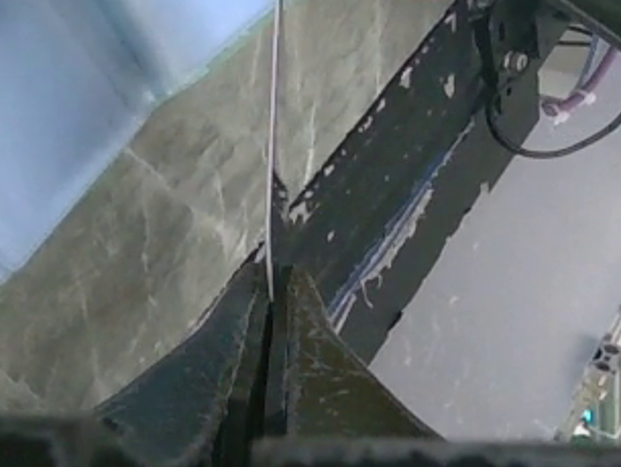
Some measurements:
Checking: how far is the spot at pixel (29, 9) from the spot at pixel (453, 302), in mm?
roughly 316 millimetres
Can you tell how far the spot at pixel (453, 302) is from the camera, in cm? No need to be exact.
roughly 45 centimetres
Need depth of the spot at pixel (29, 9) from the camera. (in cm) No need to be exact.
roughly 19 centimetres
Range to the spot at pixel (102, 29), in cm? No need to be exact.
roughly 21 centimetres
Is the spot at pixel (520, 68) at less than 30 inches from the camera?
yes
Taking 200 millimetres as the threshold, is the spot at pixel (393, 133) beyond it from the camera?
yes
